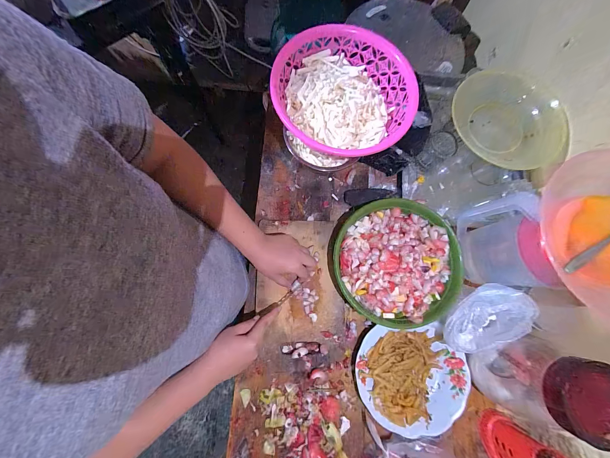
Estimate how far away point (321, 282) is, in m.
0.527
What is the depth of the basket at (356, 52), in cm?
48.6
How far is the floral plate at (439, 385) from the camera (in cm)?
49.4
